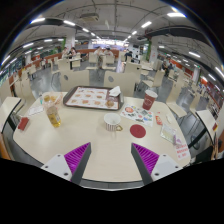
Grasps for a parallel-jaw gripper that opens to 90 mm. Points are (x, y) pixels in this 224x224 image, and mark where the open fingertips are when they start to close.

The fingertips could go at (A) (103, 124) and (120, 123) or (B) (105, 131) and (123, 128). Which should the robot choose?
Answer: A

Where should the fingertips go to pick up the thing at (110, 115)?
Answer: [[103, 125], [120, 123]]

